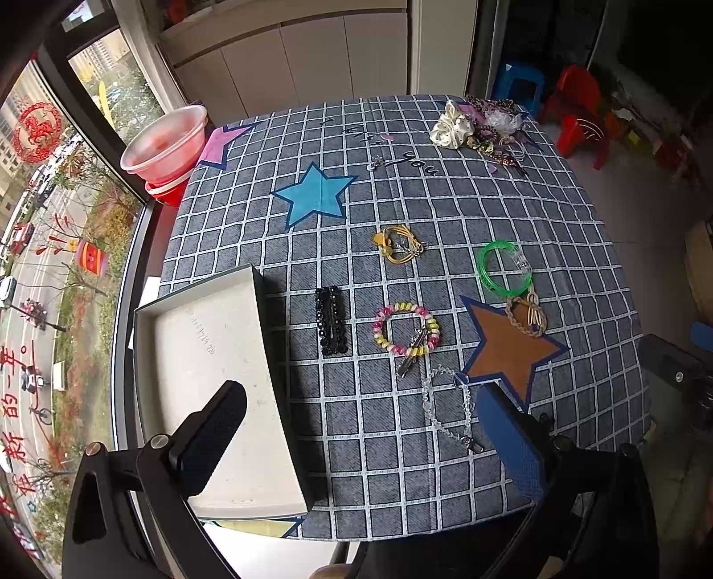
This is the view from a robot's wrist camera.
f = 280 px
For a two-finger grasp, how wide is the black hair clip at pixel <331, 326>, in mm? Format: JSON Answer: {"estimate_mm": 35}
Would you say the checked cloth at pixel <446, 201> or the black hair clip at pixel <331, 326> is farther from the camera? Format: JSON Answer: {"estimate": "checked cloth"}
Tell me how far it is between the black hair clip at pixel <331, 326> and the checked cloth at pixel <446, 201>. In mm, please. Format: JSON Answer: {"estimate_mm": 245}
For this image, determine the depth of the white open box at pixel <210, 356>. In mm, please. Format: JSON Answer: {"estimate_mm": 311}
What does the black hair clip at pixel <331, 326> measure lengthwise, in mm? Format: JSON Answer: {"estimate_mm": 83}
